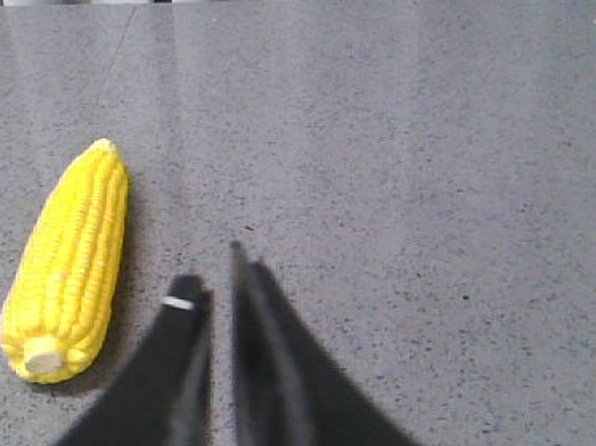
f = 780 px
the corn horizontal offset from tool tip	Left 7.4 cm
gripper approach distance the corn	19.9 cm
